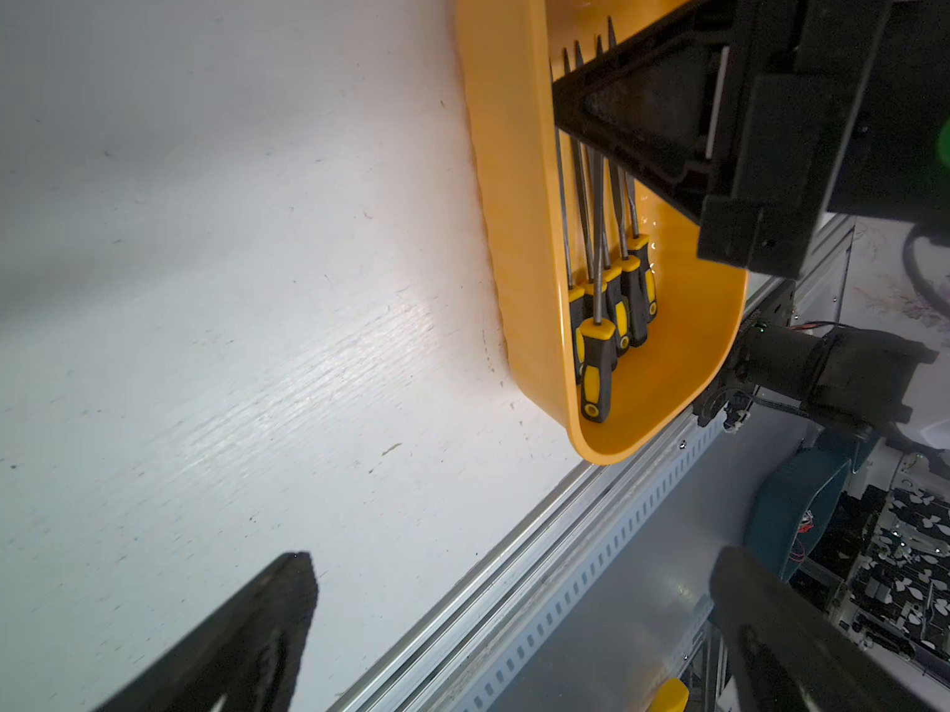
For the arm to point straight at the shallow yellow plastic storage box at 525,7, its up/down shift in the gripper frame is 11.4 cm up.
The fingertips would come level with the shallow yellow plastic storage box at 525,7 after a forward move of 9.7 cm.
